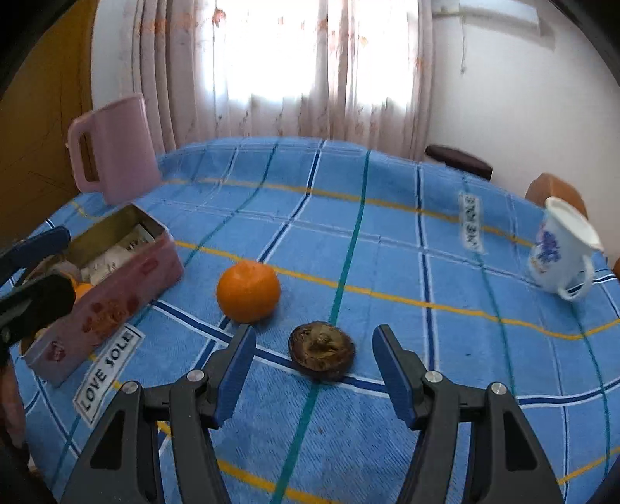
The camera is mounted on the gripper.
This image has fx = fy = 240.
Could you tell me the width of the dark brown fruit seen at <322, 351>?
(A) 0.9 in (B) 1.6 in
B

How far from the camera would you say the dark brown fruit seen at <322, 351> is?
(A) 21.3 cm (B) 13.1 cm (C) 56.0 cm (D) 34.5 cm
B

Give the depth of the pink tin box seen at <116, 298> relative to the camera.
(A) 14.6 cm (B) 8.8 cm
A

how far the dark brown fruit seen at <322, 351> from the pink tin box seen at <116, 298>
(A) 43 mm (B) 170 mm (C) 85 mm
B

